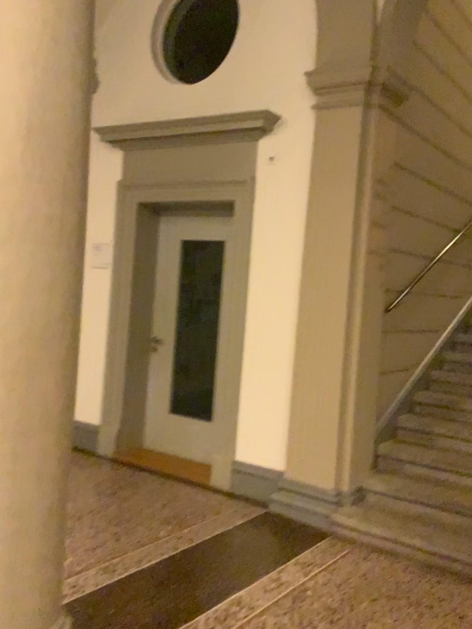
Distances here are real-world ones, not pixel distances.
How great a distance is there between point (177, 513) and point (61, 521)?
1880 mm

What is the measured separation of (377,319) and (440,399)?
1079 mm

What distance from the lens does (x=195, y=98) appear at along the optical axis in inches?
190

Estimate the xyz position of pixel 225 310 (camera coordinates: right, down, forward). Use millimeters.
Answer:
(-81, -34, 4905)

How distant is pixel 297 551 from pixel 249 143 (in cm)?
283

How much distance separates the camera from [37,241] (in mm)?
2180

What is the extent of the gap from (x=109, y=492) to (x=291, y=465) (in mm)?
1286

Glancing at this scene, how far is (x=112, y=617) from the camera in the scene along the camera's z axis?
2.78m

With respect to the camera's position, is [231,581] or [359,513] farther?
[359,513]

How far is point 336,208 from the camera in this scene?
4.18 m

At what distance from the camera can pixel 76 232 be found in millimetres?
2214

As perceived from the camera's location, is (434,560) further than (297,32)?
No

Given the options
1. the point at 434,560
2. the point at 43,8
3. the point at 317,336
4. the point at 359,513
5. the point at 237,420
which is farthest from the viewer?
the point at 237,420

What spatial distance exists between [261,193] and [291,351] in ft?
3.82

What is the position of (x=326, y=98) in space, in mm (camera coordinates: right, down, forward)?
(602, -1431, 4162)

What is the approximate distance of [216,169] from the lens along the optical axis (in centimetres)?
487

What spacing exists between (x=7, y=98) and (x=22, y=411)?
107 cm

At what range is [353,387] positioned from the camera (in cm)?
420

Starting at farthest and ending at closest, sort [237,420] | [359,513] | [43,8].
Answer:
1. [237,420]
2. [359,513]
3. [43,8]

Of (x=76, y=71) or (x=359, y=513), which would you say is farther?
(x=359, y=513)

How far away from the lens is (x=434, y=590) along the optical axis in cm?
326

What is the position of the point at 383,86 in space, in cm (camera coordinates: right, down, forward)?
(96, -149, 408)

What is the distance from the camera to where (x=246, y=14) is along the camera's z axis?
4645mm
